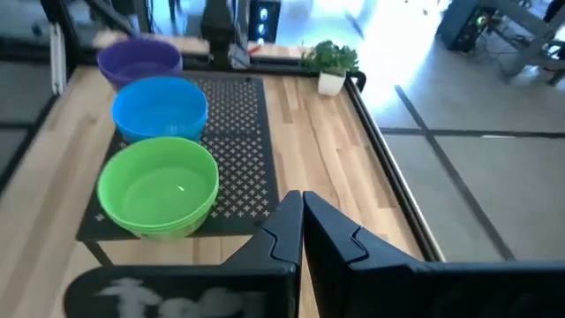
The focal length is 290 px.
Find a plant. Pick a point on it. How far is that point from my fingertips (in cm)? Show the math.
Where the fingertips would meet: at (310, 207), depth ≈ 10.9 cm
Plant: at (330, 58), depth ≈ 71.1 cm
Ahead = object depth − fingertip depth = 71.1 − 10.9 = 60.2 cm
Right of the fingertips ≈ 10.9 cm
Down from the fingertips ≈ -26.3 cm
Distance = √(ahead² + right² + down²) = √(60.2² + 10.9² + (-26.3)²) = 66.6 cm
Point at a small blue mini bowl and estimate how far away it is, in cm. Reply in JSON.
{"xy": [160, 107], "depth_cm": 43.3}
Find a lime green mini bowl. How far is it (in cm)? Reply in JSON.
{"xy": [160, 179], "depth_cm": 34.6}
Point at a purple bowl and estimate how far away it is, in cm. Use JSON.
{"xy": [138, 58], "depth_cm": 48.3}
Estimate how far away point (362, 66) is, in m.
2.731
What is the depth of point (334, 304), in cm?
7.0
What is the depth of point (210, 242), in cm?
47.8
